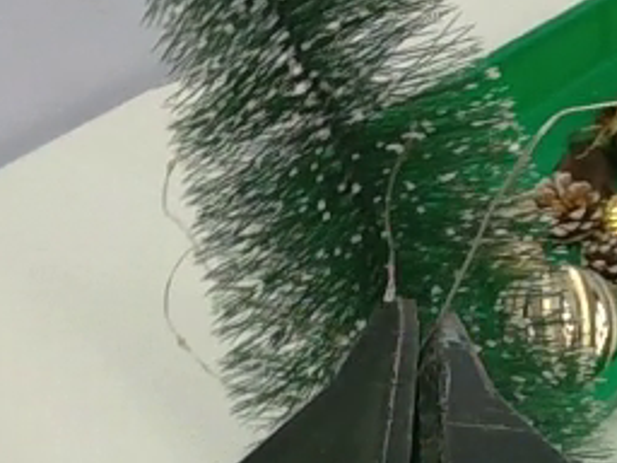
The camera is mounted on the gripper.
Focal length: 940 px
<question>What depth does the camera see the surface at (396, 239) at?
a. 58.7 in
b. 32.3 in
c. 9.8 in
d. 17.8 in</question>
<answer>c</answer>
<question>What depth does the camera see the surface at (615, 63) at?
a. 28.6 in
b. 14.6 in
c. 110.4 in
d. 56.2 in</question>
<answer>a</answer>
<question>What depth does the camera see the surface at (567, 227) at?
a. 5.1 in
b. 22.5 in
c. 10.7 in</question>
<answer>b</answer>
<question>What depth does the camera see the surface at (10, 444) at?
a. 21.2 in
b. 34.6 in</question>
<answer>a</answer>
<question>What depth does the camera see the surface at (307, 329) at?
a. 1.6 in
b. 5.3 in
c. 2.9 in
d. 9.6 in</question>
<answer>d</answer>
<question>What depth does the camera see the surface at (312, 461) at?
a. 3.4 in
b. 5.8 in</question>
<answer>a</answer>
